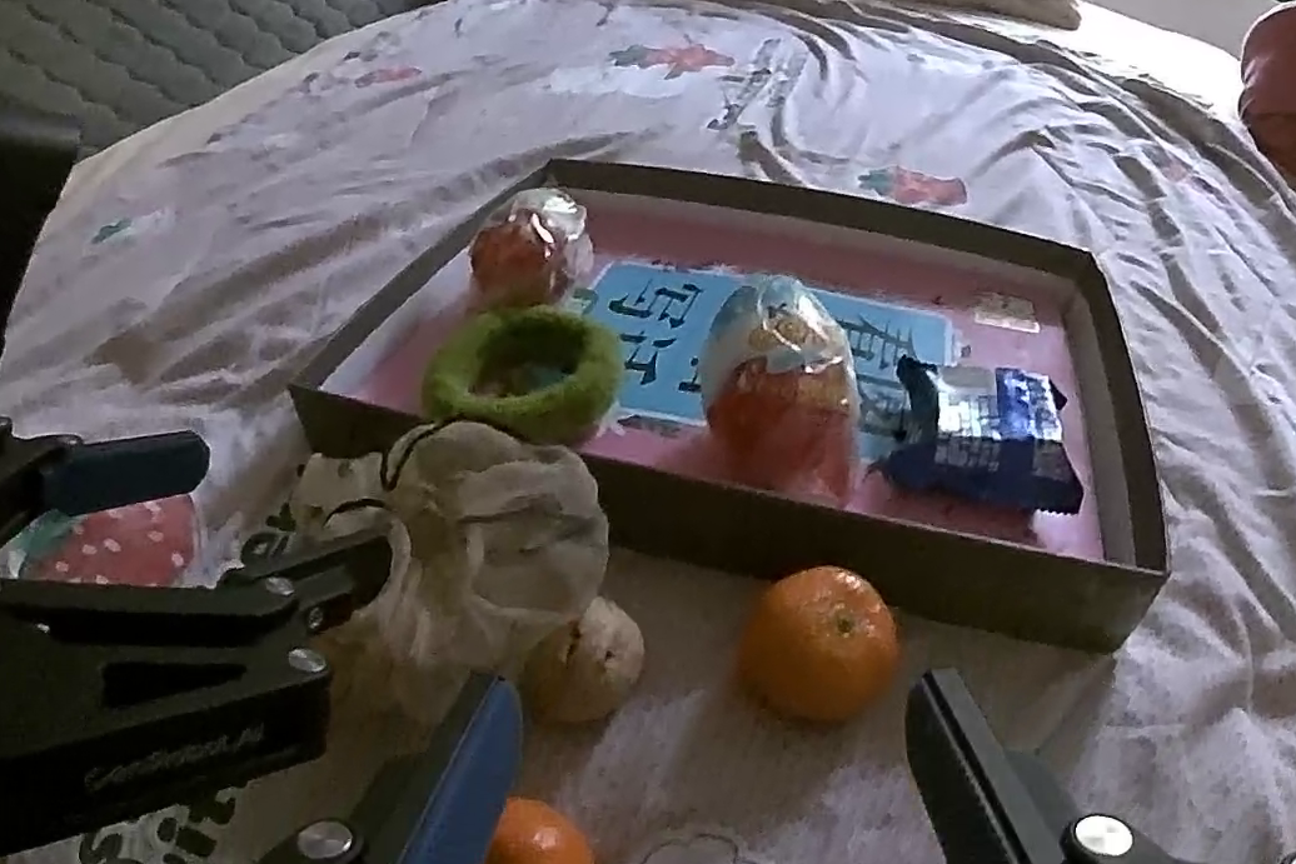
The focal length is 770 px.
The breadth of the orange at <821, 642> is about 4 cm.
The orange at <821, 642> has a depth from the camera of 19 cm.
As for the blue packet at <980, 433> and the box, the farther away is the box.
